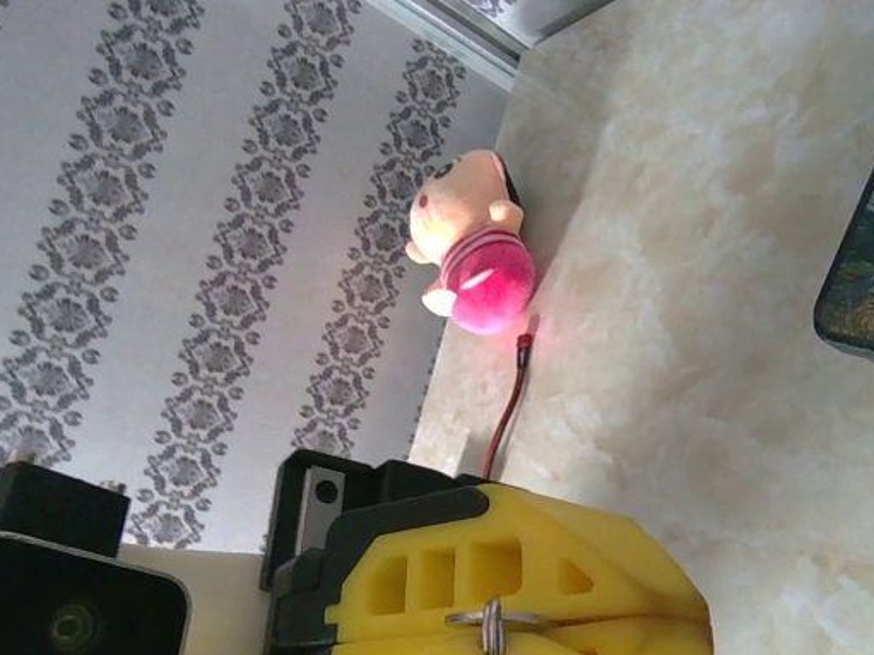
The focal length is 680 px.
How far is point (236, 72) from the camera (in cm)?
64.4
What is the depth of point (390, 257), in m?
0.76
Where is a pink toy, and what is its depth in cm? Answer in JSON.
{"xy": [478, 240], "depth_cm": 57.8}
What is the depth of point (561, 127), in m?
0.63
